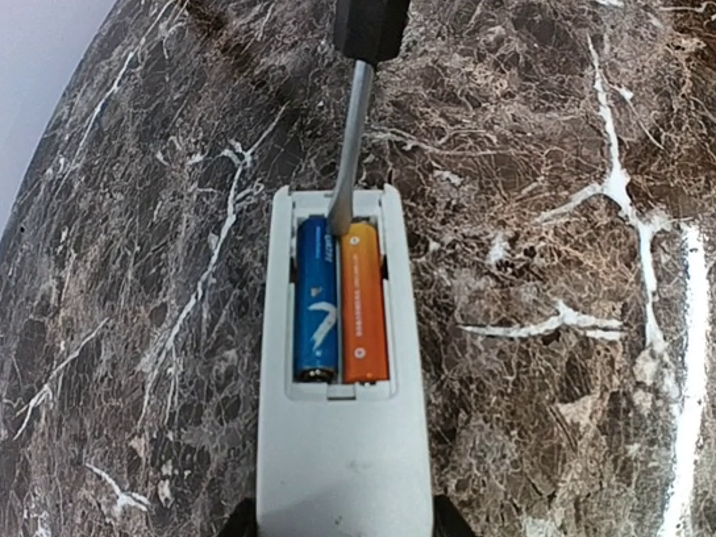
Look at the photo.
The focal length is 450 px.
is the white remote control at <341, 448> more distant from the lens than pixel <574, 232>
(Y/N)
N.

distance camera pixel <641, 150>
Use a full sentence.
Pixel <641, 150> has a depth from the camera of 19 cm.

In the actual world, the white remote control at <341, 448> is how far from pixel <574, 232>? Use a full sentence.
The straight-line distance between the white remote control at <341, 448> and pixel <574, 232> is 15 cm.

